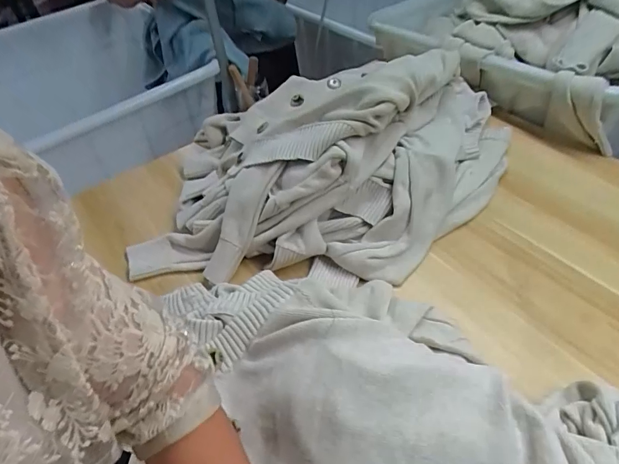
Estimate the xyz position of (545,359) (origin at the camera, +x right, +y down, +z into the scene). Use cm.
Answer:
(32.1, 17.2, 57.0)

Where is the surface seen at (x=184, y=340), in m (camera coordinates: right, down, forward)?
(-0.103, 0.089, 0.345)

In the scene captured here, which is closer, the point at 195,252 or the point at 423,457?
the point at 423,457

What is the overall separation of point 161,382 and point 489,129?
2.781ft

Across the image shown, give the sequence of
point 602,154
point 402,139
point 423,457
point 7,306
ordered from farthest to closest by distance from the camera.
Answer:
point 602,154 → point 402,139 → point 423,457 → point 7,306

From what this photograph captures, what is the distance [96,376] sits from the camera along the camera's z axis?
0.936ft

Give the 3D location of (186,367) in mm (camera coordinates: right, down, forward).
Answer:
(-101, 111, 346)

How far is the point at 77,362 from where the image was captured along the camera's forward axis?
25.9cm

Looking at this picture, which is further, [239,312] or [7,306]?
[239,312]

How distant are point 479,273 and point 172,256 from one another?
1.732 ft

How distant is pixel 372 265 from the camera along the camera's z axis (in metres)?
0.671

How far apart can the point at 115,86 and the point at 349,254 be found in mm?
1215

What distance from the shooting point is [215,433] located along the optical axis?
0.341 metres

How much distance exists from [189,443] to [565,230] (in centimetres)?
71.4

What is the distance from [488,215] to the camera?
764mm

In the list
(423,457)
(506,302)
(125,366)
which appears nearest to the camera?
(125,366)

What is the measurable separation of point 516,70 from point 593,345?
662mm

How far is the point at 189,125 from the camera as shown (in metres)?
1.216

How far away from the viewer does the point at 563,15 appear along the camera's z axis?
1.026 meters

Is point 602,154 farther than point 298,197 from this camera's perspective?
Yes

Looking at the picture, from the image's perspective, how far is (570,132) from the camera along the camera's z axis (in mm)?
915

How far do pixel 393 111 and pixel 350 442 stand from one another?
0.529 m

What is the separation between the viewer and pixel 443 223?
0.738 meters
